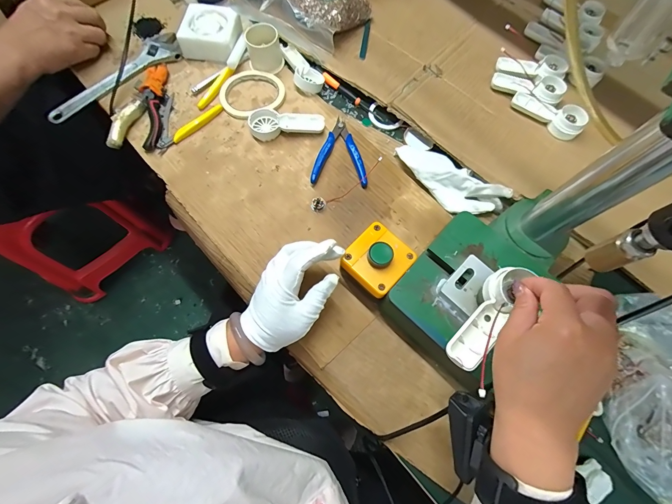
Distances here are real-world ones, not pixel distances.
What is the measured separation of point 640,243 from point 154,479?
343 mm

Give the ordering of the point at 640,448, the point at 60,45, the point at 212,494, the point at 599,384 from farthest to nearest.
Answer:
the point at 60,45, the point at 640,448, the point at 212,494, the point at 599,384

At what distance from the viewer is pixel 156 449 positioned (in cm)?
24.1

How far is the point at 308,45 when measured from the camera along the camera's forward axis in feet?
1.746

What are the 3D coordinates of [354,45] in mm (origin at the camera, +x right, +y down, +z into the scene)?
(31, -351, 542)

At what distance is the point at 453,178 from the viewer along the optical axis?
452 mm

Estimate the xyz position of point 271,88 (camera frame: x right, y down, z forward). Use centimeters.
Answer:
(-10.5, -26.3, 51.2)

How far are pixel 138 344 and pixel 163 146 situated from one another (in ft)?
0.936

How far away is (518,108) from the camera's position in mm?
520

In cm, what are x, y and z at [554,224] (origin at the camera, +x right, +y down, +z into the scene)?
(24.1, -3.1, 35.5)

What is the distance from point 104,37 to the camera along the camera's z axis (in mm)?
519

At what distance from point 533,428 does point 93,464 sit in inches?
11.70

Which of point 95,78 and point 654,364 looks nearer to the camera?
point 654,364

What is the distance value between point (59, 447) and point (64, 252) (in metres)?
1.282

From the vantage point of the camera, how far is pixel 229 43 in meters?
0.502

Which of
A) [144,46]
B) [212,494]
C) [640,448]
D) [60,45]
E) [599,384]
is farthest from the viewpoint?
[144,46]

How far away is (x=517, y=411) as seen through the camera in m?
0.225

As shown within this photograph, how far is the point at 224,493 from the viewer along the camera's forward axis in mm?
242

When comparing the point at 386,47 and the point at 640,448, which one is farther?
the point at 386,47

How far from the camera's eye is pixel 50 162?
1.890 feet

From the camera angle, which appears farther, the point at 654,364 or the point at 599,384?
the point at 654,364

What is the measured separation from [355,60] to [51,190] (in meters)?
0.661

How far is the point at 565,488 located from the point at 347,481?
28.7 cm
